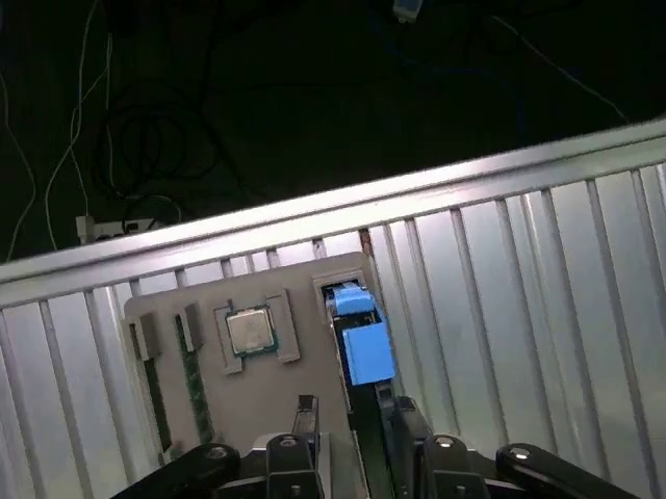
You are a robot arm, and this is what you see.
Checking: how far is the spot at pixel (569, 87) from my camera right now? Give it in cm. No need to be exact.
119 cm.
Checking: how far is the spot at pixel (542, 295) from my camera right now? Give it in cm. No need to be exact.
35 cm.
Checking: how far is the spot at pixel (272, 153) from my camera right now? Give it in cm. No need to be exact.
118 cm.
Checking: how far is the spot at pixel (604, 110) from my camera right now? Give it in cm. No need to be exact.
119 cm.
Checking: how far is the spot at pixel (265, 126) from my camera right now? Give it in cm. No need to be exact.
117 cm.
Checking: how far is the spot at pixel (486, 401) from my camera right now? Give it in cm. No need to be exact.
35 cm.
